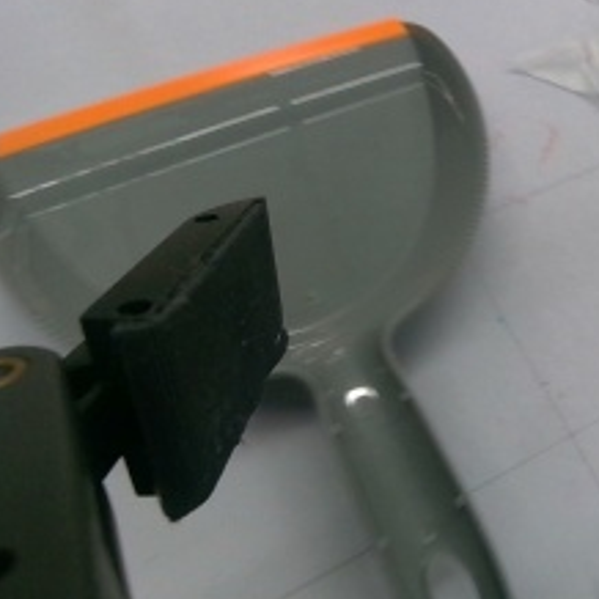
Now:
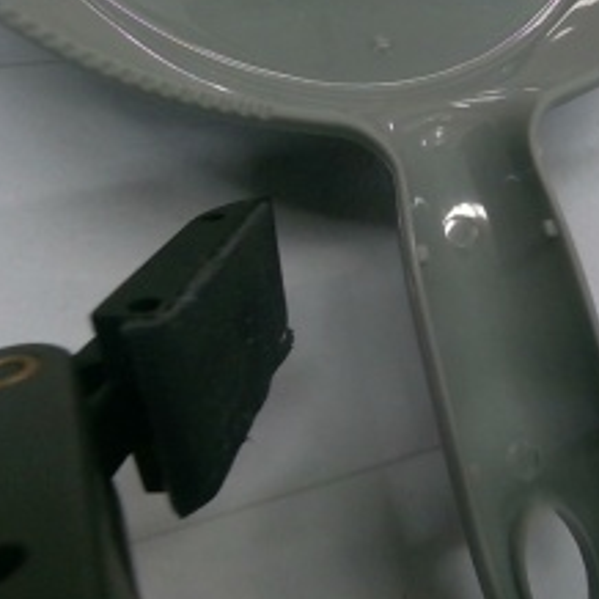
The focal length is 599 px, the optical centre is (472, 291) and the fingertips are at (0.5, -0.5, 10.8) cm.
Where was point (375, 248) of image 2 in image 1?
[304, 438]
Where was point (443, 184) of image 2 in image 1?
[344, 381]
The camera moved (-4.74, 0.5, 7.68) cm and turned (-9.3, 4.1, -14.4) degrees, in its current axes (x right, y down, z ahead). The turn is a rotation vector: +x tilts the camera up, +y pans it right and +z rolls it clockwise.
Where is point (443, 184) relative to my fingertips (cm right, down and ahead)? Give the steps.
In image 1: (344, 381)
Lens distortion: small
Without the rotation = (344, 381) rotated by (9.3, -4.1, 14.4) degrees = (293, 244)
Disparity in x = 293 - 443 = -150 px
Pixels from centre = 293 - 472 = -179 px
Depth = (focal length * move right - pixels from centre * move ahead) / disparity = (599 * (-4.74) - (-179) * 7.68) / (-150) = (-2839.26 - (-1374.72)) / (-150) = -1464.54 / (-150) = 9.8 cm
Right of the camera = (x - centre x) * depth / focal length = (443 - 472) * 9.8 / 599 = -0.5 cm
Down from the camera = (y - centre y) * depth / focal length = (184 - 291) * 9.8 / 599 = -1.8 cm
Offset = (right, down, depth) - fingertips = (-0.5, -1.8, 9.8) - (0.5, -0.5, 10.8) = (-1.0, -1.3, -1.0) cm
Between the fingers? maybe
